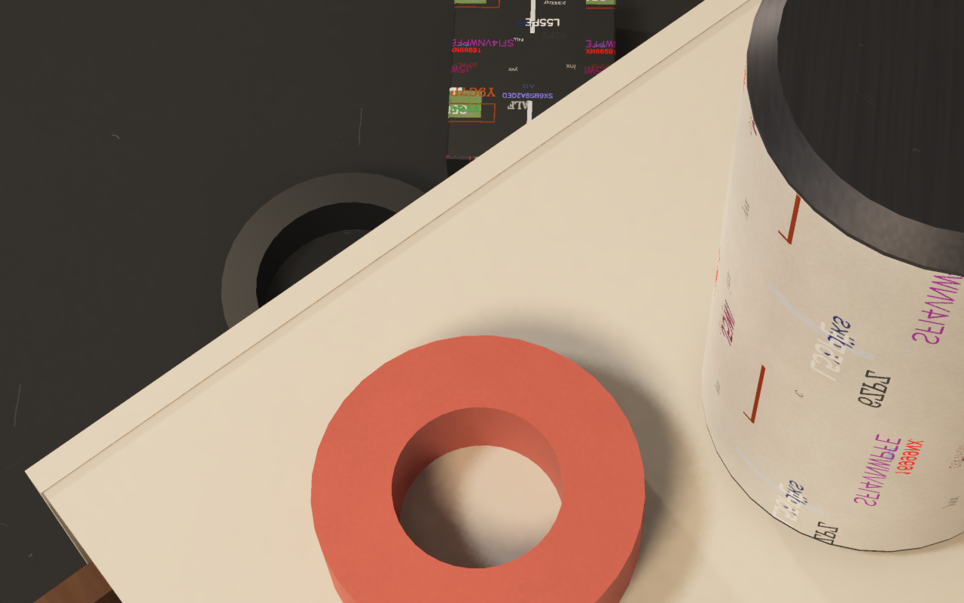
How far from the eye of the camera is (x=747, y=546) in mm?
378

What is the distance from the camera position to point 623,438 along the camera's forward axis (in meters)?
0.368

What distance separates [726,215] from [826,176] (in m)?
0.051

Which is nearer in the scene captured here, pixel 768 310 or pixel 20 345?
pixel 768 310

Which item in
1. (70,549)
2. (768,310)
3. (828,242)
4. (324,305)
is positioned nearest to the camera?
(828,242)

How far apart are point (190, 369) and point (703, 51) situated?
0.428 ft

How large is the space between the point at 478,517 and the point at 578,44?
50.0 cm

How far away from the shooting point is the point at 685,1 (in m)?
0.900

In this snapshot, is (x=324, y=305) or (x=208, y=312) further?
(x=208, y=312)

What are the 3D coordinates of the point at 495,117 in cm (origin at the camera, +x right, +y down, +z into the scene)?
(0.6, -7.9, 84.2)

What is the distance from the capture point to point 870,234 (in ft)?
0.895

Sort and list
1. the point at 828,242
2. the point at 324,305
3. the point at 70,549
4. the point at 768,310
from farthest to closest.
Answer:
1. the point at 70,549
2. the point at 324,305
3. the point at 768,310
4. the point at 828,242

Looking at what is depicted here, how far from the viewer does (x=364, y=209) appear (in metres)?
0.837

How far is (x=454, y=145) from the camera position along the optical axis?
32.93 inches

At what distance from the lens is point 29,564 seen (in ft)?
2.596

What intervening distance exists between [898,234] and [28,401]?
60.7cm

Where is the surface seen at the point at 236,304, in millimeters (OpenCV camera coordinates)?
(-102, 1, 813)

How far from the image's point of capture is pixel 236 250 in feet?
2.704

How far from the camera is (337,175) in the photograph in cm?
83.8

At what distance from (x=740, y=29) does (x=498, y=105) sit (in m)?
0.417

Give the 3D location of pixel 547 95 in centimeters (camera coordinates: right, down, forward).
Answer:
(2.8, -8.9, 84.6)

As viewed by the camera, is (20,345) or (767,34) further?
(20,345)
